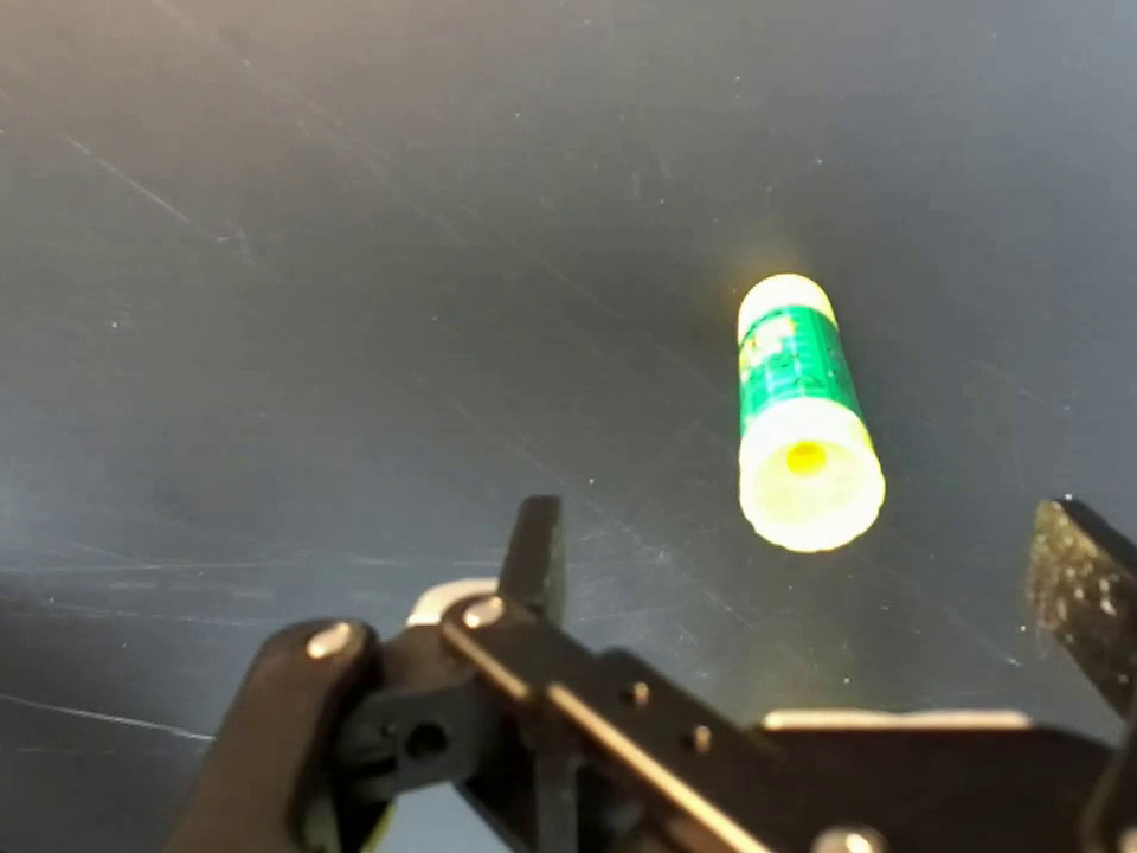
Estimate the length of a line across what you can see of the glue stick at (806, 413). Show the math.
Real span ≈ 2.9 cm
Edges: (739, 413), (861, 413)
Apparent span = 861 - 739 = 122 px
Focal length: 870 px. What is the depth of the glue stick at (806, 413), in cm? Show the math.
Distance from the camera = focal length · real span / apparent span = 870 · 2.9 / 122 = 20.7 cm
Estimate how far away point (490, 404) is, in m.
0.316
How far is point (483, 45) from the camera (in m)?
0.260
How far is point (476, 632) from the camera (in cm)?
11.0
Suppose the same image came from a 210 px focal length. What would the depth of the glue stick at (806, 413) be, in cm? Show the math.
Distance from the camera = focal length · real span / apparent span = 210 · 2.9 / 122 = 5.0 cm
